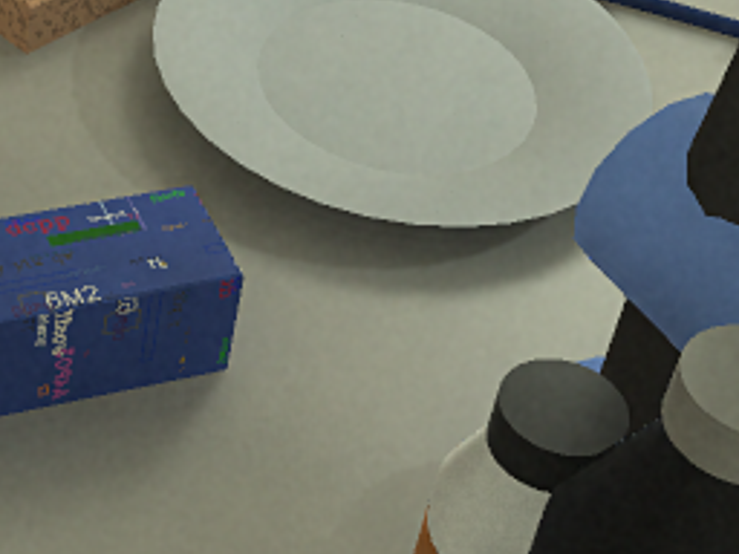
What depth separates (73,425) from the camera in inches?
23.53

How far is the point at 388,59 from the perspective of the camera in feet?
2.441

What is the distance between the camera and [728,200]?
0.510 metres

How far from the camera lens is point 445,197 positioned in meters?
0.682
